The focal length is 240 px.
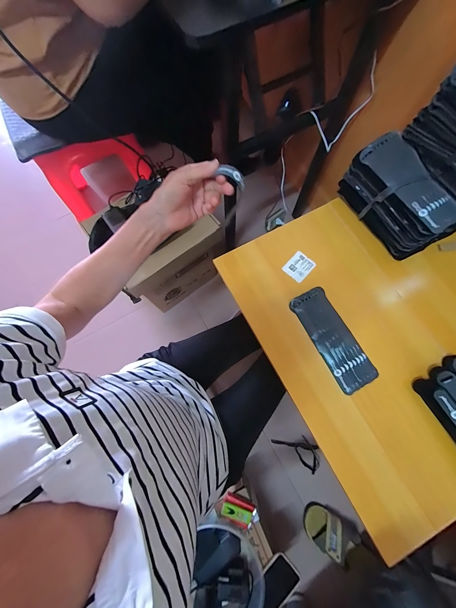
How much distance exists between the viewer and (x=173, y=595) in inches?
7.96

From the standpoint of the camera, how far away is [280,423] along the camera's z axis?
880 mm

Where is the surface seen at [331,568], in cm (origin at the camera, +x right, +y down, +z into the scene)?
(33.0, 84.1, 76.1)

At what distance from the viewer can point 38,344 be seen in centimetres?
26.5

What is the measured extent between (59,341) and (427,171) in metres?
0.67

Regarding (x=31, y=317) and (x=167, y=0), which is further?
(x=167, y=0)

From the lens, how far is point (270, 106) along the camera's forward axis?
85.7cm

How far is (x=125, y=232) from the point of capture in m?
0.34

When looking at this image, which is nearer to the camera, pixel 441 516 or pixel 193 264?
pixel 441 516

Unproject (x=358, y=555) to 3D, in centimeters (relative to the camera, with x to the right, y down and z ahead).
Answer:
(40.6, 78.4, 74.8)

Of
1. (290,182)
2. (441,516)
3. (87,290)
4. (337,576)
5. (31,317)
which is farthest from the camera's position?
(290,182)

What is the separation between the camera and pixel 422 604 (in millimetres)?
535

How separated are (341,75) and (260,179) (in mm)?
562

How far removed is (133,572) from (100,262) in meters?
0.33

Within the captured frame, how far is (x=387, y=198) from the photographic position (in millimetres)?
444

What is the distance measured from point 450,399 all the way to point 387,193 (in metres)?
0.37

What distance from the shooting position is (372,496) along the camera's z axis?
43.4 cm

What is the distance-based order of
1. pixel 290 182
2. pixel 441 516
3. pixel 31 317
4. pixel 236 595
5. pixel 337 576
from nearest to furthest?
pixel 31 317, pixel 441 516, pixel 236 595, pixel 337 576, pixel 290 182

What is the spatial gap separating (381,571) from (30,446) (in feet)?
3.08

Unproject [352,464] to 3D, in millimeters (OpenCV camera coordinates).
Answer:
(253, 327, 487)

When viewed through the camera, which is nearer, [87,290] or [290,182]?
[87,290]

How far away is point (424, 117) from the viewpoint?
41.7 cm

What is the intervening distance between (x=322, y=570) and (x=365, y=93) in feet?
4.63
